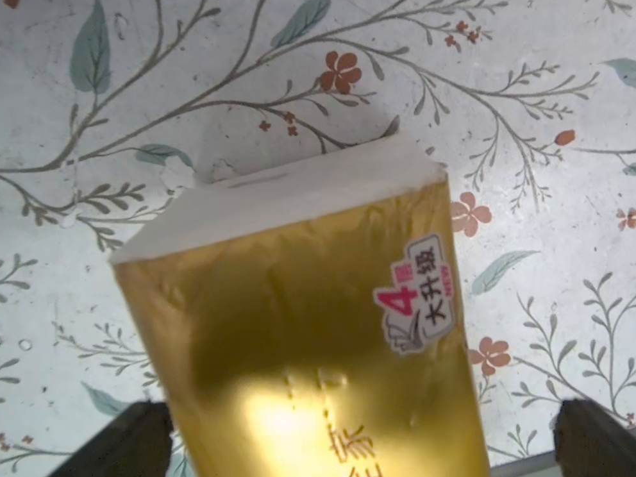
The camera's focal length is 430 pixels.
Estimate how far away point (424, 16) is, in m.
0.158
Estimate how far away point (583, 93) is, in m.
0.168
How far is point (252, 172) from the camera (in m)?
0.167
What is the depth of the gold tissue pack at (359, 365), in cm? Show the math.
Actual span ~ 7.4 cm
Edges: (166, 395), (467, 349)
Apparent span = sqrt((467 - 166)**2 + (395 - 349)**2) = 304 px
Depth = focal length * actual span / apparent span = 430 * 7.4 / 304 = 10.5 cm
